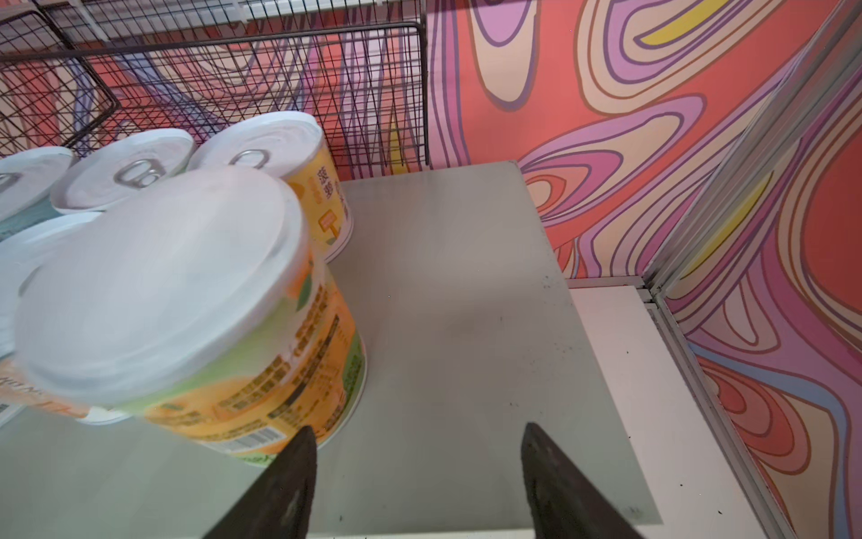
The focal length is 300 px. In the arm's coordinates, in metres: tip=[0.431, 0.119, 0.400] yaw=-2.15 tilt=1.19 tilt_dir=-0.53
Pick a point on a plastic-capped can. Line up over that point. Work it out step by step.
Plastic-capped can: pixel (145, 158)
Going straight down, the gripper lands at: (420, 465)
Error right in the picture ≈ -0.155 m
Error up in the picture ≈ 0.141 m
Picture right, in the arm's axes = (cos(yaw), sin(yaw)) = (cos(-2.15), sin(-2.15)) = (-0.547, -0.837)
Picture up, in the arm's axes = (-sin(yaw), cos(yaw)) = (0.837, -0.547)
Move = error right × picture right + error up × picture up = -0.155 × (-0.547, -0.837) + 0.141 × (0.837, -0.547) = (0.203, 0.053) m
Goal = tip + move = (0.431, 0.119) + (0.203, 0.053) = (0.634, 0.172) m
Length of the move = √(0.203² + 0.053²) = 0.210 m
Lined up to begin with (within 0.02 m)? 0.210 ≥ 0.02, so no
